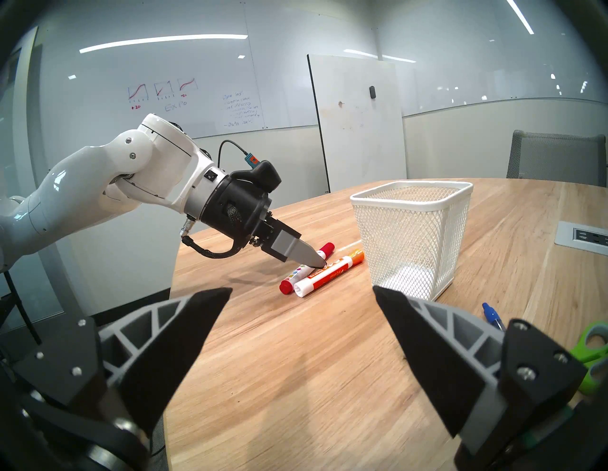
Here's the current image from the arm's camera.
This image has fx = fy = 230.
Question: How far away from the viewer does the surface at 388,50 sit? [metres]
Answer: 2.581 metres

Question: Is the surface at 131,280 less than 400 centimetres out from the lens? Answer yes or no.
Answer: Yes

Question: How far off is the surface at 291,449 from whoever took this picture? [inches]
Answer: 4.6 inches

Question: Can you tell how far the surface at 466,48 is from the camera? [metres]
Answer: 1.877 metres

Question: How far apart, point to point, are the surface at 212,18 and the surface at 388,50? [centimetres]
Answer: 212.6 centimetres

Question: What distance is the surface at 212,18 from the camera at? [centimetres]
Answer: 165.2 centimetres

